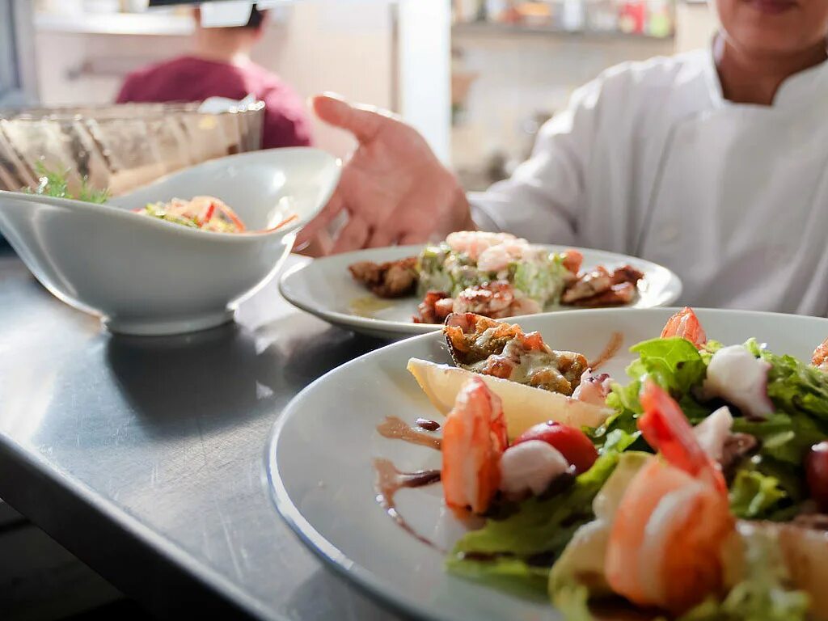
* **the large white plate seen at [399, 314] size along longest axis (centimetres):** 23.5
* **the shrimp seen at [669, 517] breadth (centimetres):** 3.8
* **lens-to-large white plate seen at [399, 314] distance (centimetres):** 76.7
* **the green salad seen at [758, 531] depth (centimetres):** 42.3
